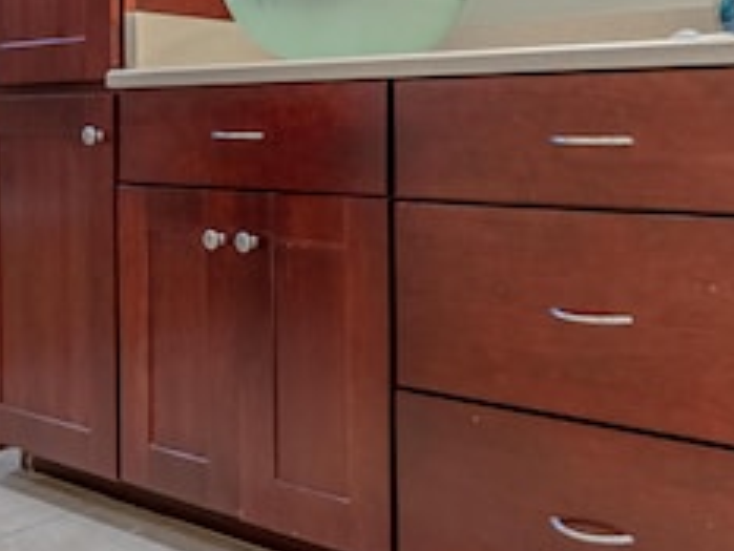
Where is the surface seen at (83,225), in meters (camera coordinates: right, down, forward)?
(-0.53, -0.10, 1.81)

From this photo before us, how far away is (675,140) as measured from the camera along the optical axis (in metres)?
1.05

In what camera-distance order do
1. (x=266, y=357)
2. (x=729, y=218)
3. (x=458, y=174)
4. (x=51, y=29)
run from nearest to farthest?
1. (x=729, y=218)
2. (x=458, y=174)
3. (x=266, y=357)
4. (x=51, y=29)

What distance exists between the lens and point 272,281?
4.92 feet

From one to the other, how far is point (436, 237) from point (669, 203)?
35 centimetres

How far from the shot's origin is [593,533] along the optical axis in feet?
3.87

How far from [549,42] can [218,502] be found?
100cm

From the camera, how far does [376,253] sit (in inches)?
53.5

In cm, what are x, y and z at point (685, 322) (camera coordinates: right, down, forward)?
(38, 5, 107)

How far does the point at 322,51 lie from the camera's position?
5.09ft

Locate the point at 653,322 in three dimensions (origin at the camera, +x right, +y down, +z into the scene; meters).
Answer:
(0.35, 0.05, 1.09)

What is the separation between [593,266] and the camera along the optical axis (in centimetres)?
114

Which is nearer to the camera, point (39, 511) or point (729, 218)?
point (729, 218)

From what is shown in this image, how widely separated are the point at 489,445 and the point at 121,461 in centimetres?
81

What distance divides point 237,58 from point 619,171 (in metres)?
1.00

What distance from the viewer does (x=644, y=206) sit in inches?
42.7

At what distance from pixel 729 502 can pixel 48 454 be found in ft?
4.51

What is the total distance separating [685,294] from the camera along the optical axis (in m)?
1.06

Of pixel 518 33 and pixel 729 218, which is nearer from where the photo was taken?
pixel 729 218

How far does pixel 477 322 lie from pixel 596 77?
0.37 m

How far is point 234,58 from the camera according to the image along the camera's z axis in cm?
186

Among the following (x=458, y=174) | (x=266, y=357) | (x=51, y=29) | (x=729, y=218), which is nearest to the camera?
(x=729, y=218)

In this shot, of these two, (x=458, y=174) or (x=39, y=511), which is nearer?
(x=458, y=174)
